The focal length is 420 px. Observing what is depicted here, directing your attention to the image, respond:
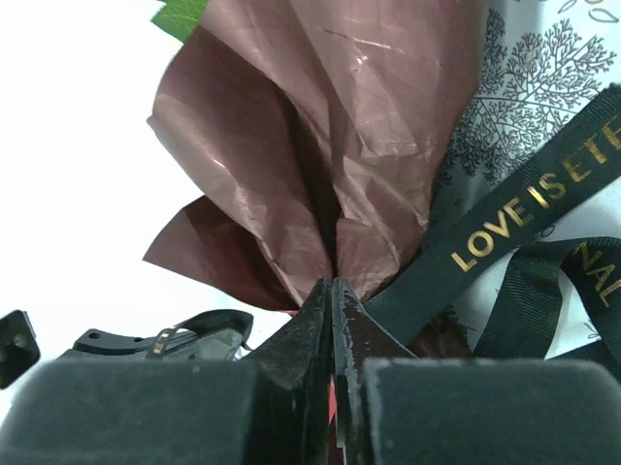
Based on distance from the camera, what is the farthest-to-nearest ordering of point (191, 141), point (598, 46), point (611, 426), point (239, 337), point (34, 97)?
1. point (34, 97)
2. point (239, 337)
3. point (191, 141)
4. point (598, 46)
5. point (611, 426)

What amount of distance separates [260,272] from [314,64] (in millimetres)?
100

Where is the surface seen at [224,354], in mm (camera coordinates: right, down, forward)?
(-57, 82, 284)

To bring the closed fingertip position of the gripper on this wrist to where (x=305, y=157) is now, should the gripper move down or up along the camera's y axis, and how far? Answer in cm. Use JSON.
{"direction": "up", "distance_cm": 5.4}

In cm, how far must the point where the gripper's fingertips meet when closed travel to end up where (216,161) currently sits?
7.8

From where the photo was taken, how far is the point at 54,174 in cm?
61.8

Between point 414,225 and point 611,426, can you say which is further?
point 414,225

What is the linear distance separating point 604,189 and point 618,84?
3.3 cm

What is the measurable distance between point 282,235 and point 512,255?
0.096 meters

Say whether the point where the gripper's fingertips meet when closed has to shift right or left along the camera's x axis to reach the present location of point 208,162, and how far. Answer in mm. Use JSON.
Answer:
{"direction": "left", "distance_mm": 53}

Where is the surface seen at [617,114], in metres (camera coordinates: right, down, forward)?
(0.094, -0.036, 0.121)

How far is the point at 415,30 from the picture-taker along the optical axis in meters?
0.122

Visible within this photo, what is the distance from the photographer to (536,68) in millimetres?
145

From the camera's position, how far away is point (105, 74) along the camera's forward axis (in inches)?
24.11

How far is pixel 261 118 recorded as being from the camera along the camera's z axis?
0.183 meters

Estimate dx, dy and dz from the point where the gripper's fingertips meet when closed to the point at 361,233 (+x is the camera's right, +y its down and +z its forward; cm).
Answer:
(1.3, -1.9, 2.4)

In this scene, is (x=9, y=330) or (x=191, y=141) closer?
(x=191, y=141)

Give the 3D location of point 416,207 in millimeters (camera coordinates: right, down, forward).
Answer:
(40, -9, 154)

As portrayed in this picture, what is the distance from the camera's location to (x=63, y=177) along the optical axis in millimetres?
622

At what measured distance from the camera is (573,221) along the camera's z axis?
14.4 centimetres

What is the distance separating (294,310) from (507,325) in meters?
0.092

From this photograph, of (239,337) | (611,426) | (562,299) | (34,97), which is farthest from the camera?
(34,97)

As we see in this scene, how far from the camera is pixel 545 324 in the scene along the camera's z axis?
0.155m

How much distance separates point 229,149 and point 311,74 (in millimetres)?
47

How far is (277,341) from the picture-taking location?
0.091 m

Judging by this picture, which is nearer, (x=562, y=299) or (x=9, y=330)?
(x=562, y=299)

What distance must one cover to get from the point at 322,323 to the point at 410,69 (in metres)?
0.081
